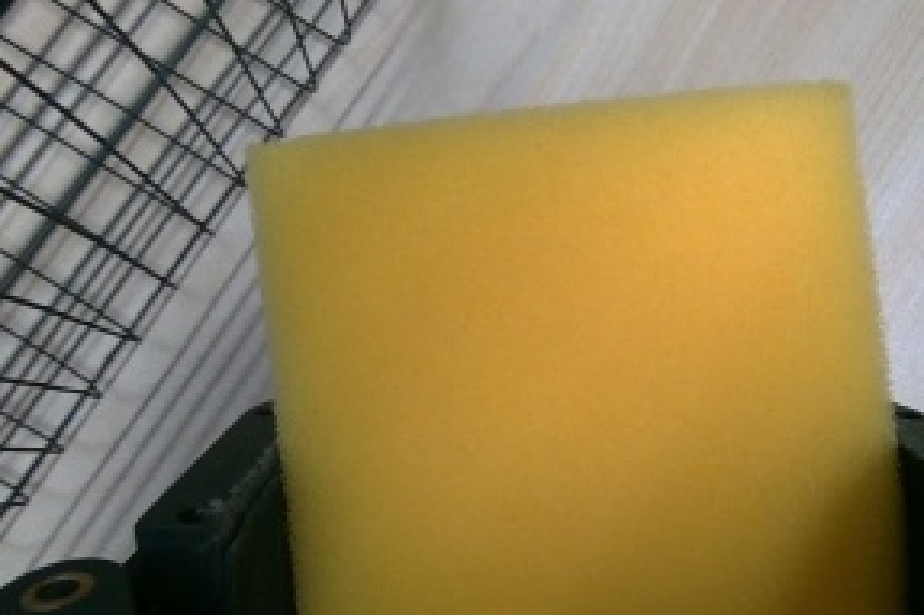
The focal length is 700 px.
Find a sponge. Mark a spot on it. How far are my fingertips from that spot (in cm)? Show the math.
Where the fingertips would meet: pixel (578, 426), depth: about 11.2 cm
Sponge: pixel (587, 439), depth: about 6.8 cm
Ahead = object depth - fingertip depth = 6.8 - 11.2 = -4.4 cm
Right of the fingertips: about -0.3 cm
Down from the fingertips: about -0.1 cm
Distance = sqrt(ahead^2 + right^2 + down^2) = sqrt((-4.4)^2 + (-0.3)^2 + (-0.1)^2) = 4.4 cm
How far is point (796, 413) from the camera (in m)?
0.069
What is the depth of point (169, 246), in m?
0.149
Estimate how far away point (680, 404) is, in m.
0.068
